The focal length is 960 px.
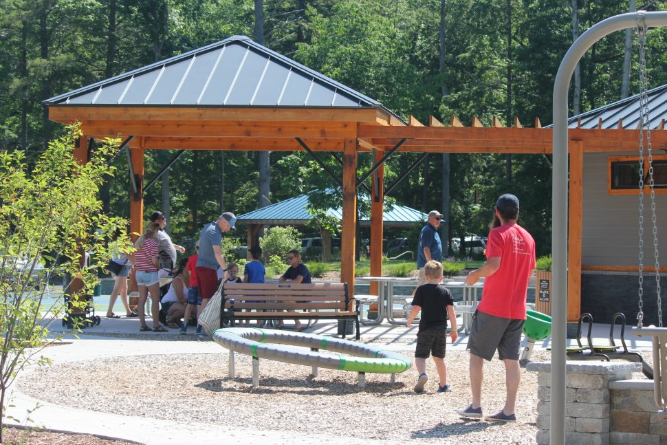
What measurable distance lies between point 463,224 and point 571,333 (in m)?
34.9

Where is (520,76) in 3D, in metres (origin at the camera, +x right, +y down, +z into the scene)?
(8.87, -6.93, 45.64)

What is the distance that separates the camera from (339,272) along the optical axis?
1322 inches

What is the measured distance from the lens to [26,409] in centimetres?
821

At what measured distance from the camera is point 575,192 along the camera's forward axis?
46.5 feet

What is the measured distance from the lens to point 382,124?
14.7 metres

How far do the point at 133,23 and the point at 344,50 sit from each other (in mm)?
10771

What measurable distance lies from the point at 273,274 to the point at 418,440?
73.1 feet

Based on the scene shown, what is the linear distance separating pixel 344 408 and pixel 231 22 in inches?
1623

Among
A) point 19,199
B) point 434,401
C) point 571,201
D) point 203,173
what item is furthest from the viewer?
point 203,173

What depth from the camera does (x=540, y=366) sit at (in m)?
6.44

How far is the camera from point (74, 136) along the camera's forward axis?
24.1ft

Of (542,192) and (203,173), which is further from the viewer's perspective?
(203,173)

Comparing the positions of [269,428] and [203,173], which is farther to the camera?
[203,173]

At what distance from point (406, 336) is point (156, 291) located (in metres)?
3.85

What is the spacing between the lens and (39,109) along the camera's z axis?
155 feet

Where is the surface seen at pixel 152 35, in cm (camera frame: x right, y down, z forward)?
(-834, -864, 4440)

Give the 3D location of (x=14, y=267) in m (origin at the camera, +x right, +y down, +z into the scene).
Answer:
(-2.26, 0.32, 6.82)

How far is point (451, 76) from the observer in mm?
46764

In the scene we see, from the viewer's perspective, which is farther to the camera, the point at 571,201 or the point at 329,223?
the point at 329,223

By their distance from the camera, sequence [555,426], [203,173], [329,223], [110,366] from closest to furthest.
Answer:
1. [555,426]
2. [110,366]
3. [329,223]
4. [203,173]

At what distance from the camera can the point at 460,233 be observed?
162 ft

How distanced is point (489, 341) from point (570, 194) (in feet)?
25.0
